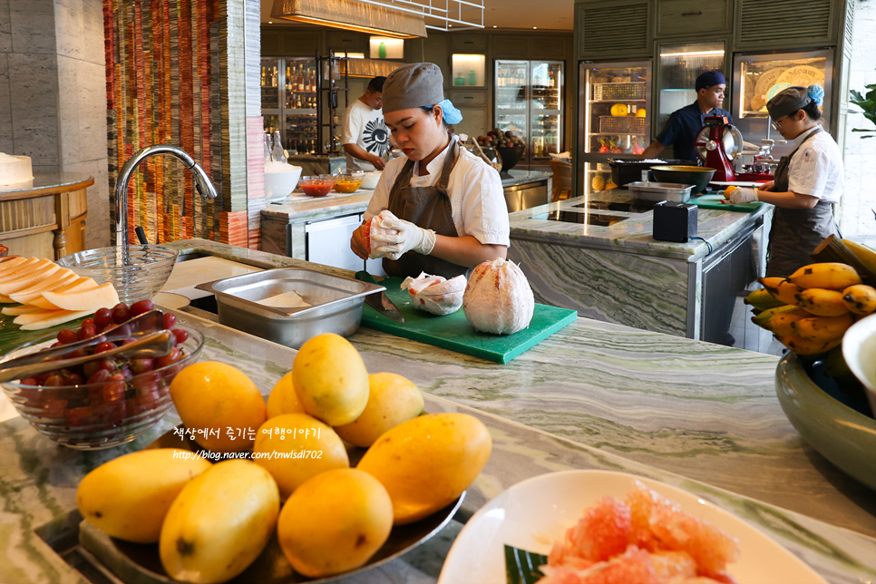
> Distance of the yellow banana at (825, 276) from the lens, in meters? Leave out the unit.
1.204
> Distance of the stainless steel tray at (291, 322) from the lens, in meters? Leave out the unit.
1.490
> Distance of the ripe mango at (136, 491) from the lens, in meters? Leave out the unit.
0.898
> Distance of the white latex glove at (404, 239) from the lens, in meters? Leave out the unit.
1.921
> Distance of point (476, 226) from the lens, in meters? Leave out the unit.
2.132
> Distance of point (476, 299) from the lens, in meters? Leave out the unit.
1.552
